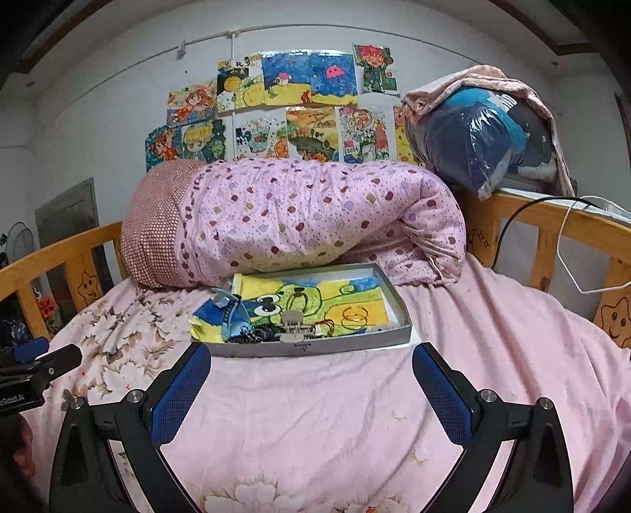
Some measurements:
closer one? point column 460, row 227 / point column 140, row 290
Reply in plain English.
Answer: point column 460, row 227
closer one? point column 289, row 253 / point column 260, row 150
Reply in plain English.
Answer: point column 289, row 253
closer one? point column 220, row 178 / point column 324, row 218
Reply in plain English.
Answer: point column 324, row 218
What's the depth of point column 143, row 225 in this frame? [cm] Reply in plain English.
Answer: It's about 52.3 cm away.
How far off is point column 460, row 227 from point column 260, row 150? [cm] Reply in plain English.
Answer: That's roughly 99.9 cm.
